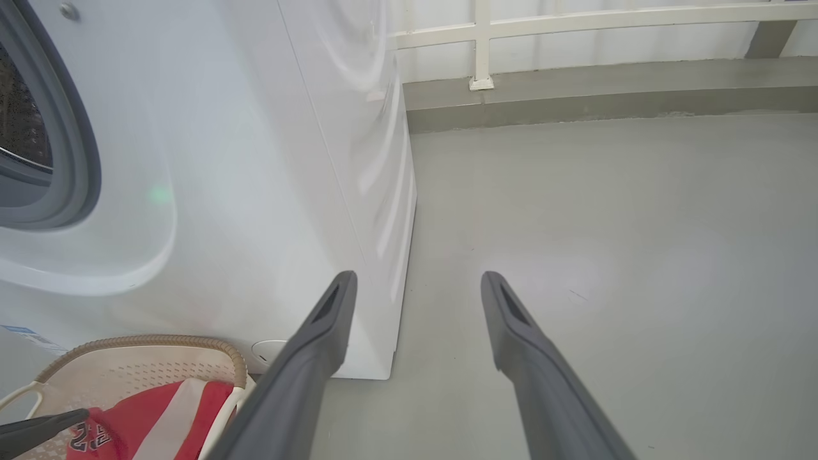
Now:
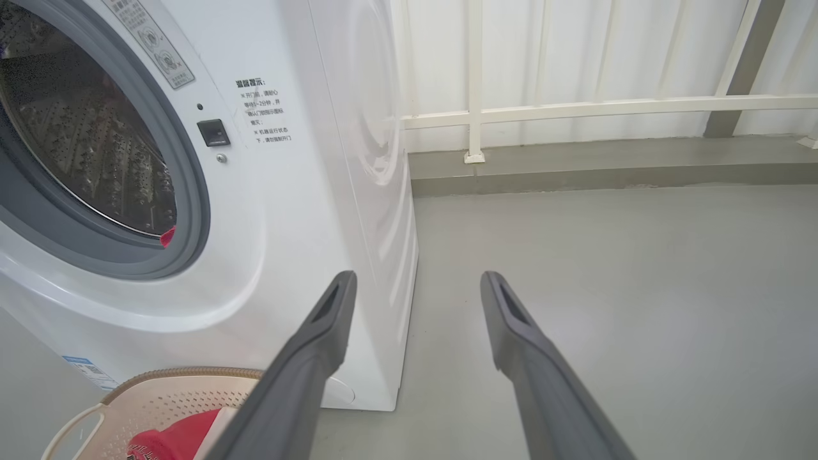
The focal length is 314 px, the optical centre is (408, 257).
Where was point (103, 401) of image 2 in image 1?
[38, 379]
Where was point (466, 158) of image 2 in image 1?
[472, 84]
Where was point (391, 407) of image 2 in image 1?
[385, 376]
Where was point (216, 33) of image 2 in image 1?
out of view
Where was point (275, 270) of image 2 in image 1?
[197, 204]
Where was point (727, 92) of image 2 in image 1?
[778, 2]
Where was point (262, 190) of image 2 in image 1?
[138, 59]
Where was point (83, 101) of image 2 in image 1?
out of view
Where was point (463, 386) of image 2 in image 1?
[470, 348]
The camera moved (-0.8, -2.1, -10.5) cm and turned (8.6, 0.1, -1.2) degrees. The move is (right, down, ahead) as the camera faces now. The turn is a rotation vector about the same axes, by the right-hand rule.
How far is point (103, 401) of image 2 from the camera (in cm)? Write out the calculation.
In image 1: (38, 379)
Lens distortion: too large to triangulate
Estimated depth ~ 42.2 cm
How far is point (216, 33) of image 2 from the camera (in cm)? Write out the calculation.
In image 1: out of view, so can't triangulate
Estimated depth ~ 19.8 cm
